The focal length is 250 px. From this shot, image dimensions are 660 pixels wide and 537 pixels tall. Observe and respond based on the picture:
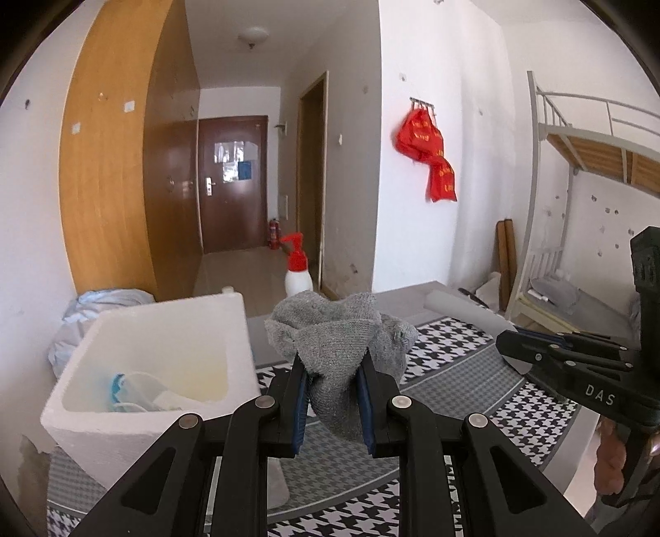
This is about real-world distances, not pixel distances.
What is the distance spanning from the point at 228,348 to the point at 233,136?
3.811 meters

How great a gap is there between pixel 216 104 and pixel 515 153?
3.786 meters

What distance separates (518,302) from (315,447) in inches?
59.71

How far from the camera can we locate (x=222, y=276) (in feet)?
8.935

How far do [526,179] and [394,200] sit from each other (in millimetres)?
1674

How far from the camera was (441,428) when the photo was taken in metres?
0.065

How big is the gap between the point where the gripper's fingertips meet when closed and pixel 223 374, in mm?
191

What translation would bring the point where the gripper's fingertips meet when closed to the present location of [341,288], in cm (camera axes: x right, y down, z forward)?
(7.6, -2.8, 187.8)

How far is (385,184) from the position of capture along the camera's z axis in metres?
1.345

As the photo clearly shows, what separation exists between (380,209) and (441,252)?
65.5 centimetres

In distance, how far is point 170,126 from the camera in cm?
130.8

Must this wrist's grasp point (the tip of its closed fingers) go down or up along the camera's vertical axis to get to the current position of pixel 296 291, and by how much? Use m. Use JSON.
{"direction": "up", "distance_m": 0.030}

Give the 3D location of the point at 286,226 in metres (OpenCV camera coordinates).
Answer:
(-0.614, -0.809, 3.289)

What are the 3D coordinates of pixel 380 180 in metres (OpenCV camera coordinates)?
(0.269, -0.597, 1.322)

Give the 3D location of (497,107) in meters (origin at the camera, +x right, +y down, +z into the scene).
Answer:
(1.447, -1.572, 1.437)

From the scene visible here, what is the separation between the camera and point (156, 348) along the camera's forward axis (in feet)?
0.736

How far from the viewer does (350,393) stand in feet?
0.331

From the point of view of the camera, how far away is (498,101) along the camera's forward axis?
1.416 metres

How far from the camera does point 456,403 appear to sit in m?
0.307

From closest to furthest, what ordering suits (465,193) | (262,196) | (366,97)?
(366,97)
(465,193)
(262,196)

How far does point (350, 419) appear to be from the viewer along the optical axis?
10.1 centimetres

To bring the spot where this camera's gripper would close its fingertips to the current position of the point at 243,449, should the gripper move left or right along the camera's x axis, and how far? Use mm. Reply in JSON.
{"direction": "left", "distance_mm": 23}

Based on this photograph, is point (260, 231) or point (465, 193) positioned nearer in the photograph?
point (465, 193)

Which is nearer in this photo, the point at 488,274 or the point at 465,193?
the point at 465,193

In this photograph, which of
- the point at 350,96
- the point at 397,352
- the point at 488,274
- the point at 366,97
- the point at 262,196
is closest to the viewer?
the point at 397,352

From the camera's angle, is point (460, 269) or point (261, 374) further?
point (460, 269)

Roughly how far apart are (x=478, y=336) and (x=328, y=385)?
47.6cm
